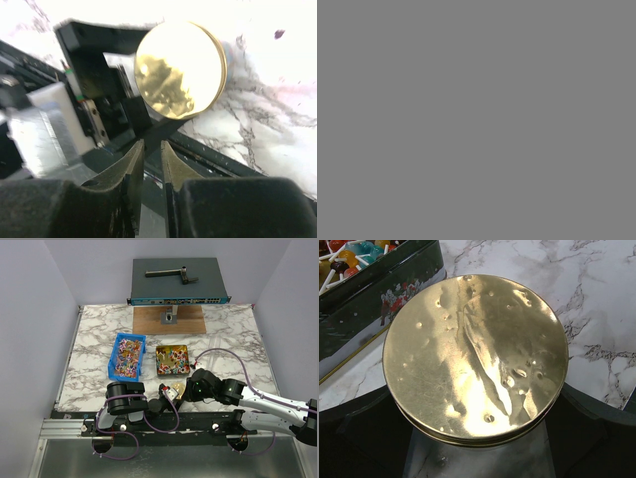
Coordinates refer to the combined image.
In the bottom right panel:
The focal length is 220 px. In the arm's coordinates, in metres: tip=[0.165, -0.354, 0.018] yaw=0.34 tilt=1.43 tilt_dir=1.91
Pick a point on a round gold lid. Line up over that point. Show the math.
Round gold lid: pixel (477, 356)
Spot straight below the gripper: (479, 375)
Offset right in the picture ≈ 0.000 m
Offset up in the picture ≈ -0.017 m (as if seen from straight overhead; perspective puts the point's pixel above the landing spot)
Picture right, in the arm's axes = (cos(yaw), sin(yaw)) = (cos(0.34), sin(0.34)) = (0.943, 0.333)
Picture up, in the arm's axes = (-sin(yaw), cos(yaw)) = (-0.333, 0.943)
Move = offset right · picture right + offset up · picture up = 0.000 · (0.943, 0.333) + (-0.017) · (-0.333, 0.943) = (0.006, -0.016) m
Goal = tip + move = (0.165, -0.354) + (0.006, -0.016) = (0.171, -0.370) m
Distance to move = √(0.006² + (-0.016)²) = 0.017 m
Lined up before moving (within 0.02 m)? 0.017 < 0.02, so yes
